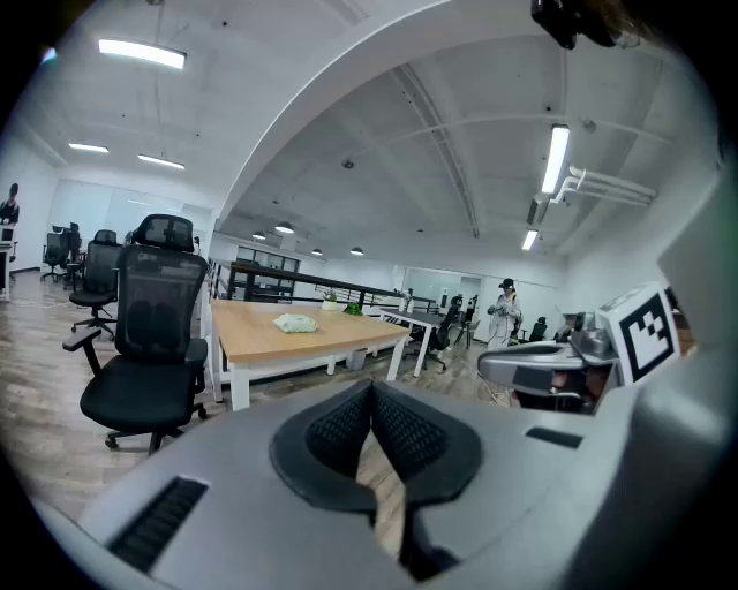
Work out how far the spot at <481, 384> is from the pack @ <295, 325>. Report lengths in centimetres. 268
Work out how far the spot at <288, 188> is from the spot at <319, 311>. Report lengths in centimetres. 467
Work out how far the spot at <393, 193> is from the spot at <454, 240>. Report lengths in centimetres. 276
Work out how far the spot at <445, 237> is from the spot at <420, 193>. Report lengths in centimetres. 227
